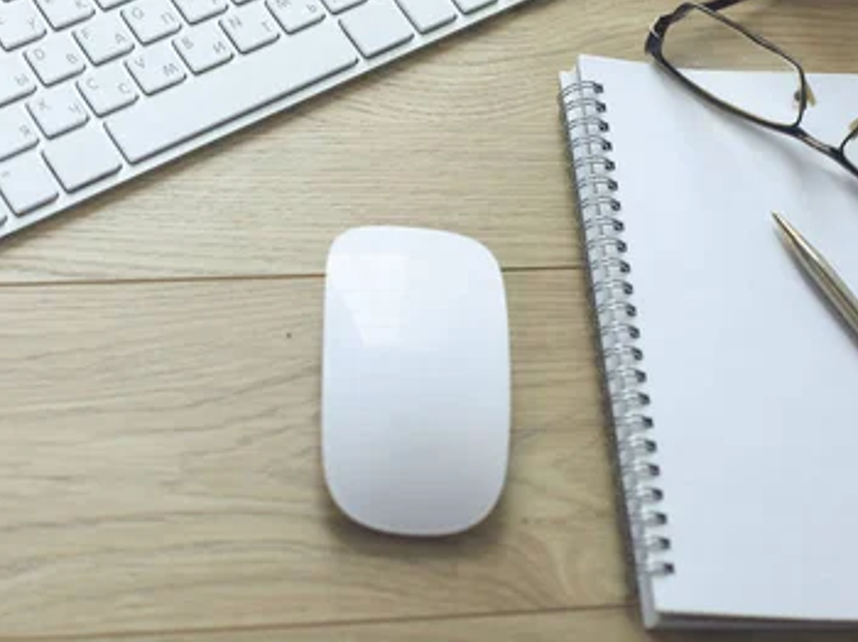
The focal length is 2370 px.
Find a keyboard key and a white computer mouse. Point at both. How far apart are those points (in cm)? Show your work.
Keyboard key: at (231, 91), depth ≈ 82.3 cm
White computer mouse: at (415, 381), depth ≈ 74.1 cm
Offset in the image plane ≈ 11.1 cm
Depth offset = 82.3 − 74.1 = 8.2 cm
Straight-line distance = √(offset in the image plane² + depth offset²) = √(11.1² + 8.2²) = 13.8 cm
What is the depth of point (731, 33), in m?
0.872
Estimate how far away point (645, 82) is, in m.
0.849
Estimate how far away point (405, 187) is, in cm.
82.0
